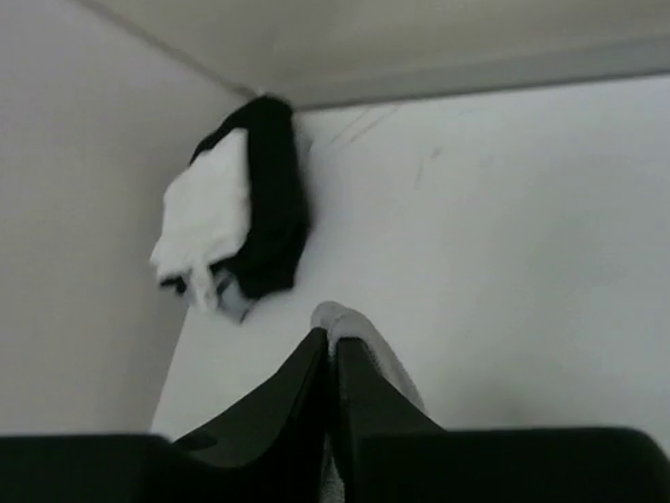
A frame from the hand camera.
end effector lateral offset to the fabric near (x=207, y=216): 12.7 centimeters left
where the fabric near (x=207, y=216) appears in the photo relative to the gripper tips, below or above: above
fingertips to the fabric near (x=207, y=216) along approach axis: 27.9 centimeters
